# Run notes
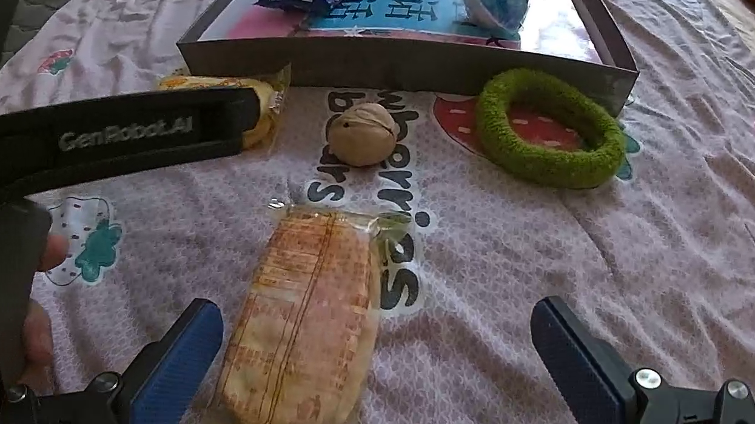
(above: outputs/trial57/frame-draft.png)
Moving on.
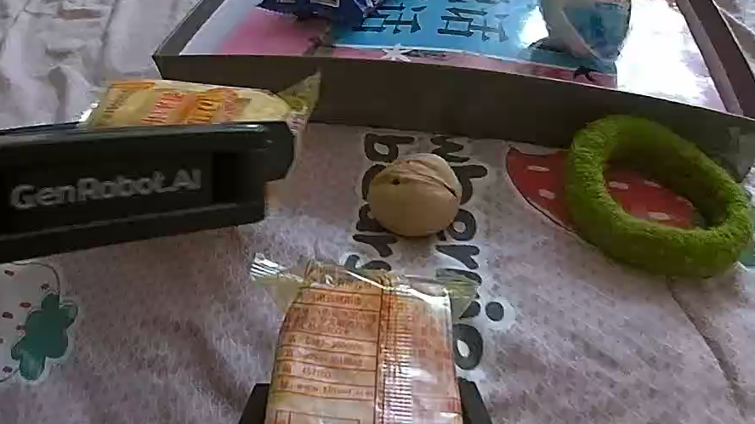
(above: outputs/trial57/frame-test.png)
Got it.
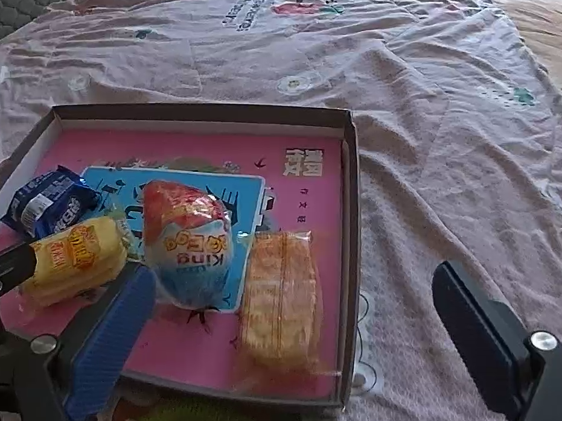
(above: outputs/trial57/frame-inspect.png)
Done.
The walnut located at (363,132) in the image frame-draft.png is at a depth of 17.4 cm.
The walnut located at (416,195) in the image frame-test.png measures 3.5 cm across.
